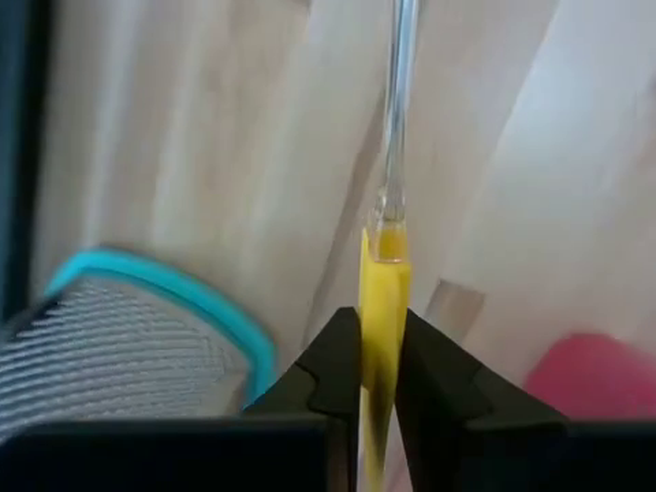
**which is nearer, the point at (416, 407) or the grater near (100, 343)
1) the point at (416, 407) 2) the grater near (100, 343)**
1

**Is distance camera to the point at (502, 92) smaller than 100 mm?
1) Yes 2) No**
2

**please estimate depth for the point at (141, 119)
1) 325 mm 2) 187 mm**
2

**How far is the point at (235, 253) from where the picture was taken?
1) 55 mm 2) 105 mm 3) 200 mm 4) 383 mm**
3

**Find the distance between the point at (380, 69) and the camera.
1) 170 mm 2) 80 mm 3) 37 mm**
1

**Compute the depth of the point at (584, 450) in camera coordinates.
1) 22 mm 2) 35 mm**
2

